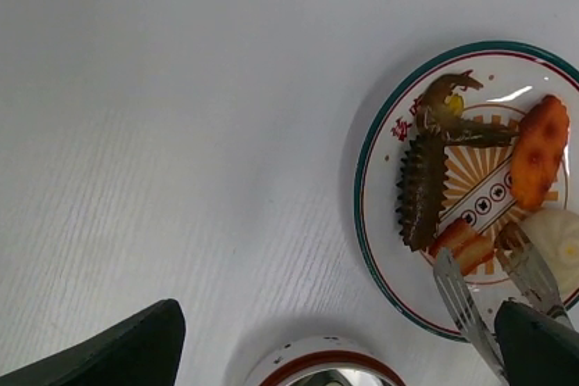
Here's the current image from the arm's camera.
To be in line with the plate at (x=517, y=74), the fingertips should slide 11.1cm to the right.
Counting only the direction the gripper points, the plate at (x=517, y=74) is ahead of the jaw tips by 23.7cm.
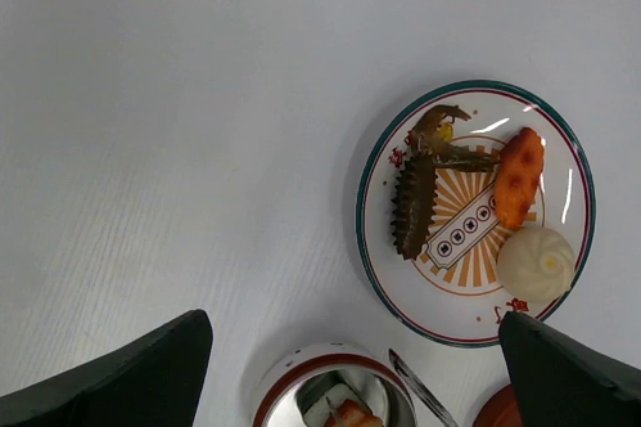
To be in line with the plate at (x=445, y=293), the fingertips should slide 6.3cm to the right.
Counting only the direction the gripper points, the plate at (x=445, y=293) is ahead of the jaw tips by 15.3cm.
